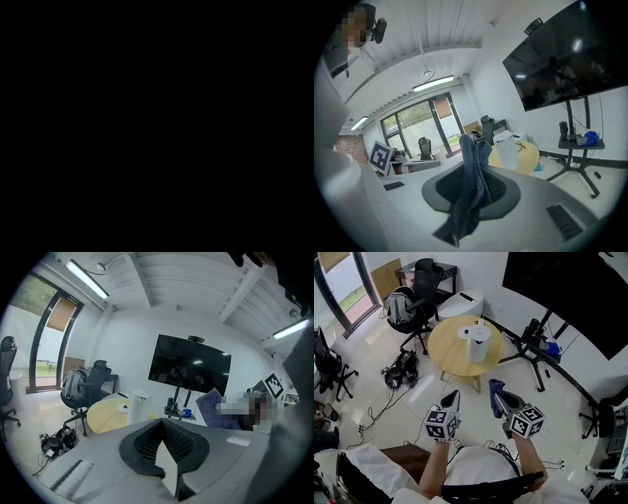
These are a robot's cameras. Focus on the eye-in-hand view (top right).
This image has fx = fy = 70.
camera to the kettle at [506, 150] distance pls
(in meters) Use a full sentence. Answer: The camera sees the kettle at [506, 150] at a depth of 0.411m.
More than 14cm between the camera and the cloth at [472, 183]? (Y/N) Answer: N.
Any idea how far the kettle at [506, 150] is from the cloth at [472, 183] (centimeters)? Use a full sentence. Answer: The segment joining the kettle at [506, 150] and the cloth at [472, 183] has a length of 39.7cm.
